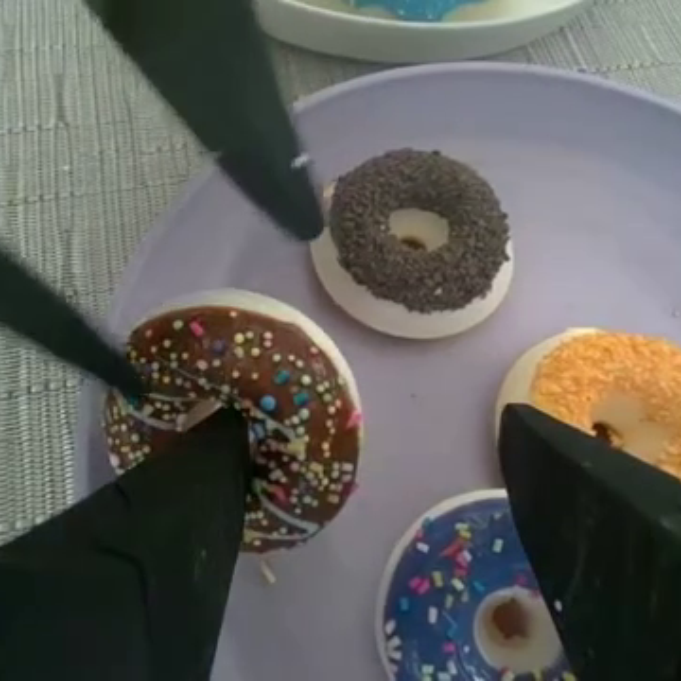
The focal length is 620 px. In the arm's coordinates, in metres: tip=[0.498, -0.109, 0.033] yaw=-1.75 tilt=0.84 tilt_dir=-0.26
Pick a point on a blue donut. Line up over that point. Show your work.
Blue donut: at (456, 570)
Where the gripper would land: (366, 445)
Gap right in the image ≈ 0.018 m
Gap up in the image ≈ -0.020 m
Image right, in the arm's axes = (cos(yaw), sin(yaw)) = (cos(-1.75), sin(-1.75)) = (-0.178, -0.984)
Image up, in the arm's axes = (-sin(yaw), cos(yaw)) = (0.984, -0.178)
Move = gap right × image right + gap up × image up = 0.018 × (-0.178, -0.984) + (-0.020) × (0.984, -0.178) = (-0.023, -0.014) m
New position = tip + move = (0.498, -0.109) + (-0.023, -0.014) = (0.475, -0.123) m
Distance to move = √((-0.023)² + (-0.014)²) = 0.027 m
Lined up before moving (within 0.02 m)? 0.027 ≥ 0.02, so no
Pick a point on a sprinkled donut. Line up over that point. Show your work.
Sprinkled donut: at (229, 349)
Where the gripper would land: (366, 445)
Gap right in the image ≈ -0.025 m
Gap up in the image ≈ 0.011 m
Image right, in the arm's axes = (cos(yaw), sin(yaw)) = (cos(-1.75), sin(-1.75)) = (-0.178, -0.984)
Image up, in the arm's axes = (-sin(yaw), cos(yaw)) = (0.984, -0.178)
Move = gap right × image right + gap up × image up = -0.025 × (-0.178, -0.984) + 0.011 × (0.984, -0.178) = (0.015, 0.023) m
New position = tip + move = (0.498, -0.109) + (0.015, 0.023) = (0.513, -0.086) m
Distance to move = √(0.015² + 0.023²) = 0.027 m
Lined up before moving (within 0.02 m)? 0.027 ≥ 0.02, so no
